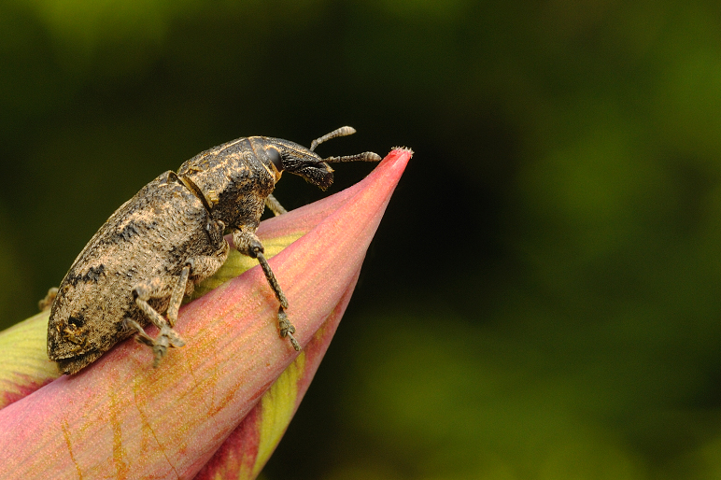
Query: Can u tell how long the weevil is
Result: 1.4 cm
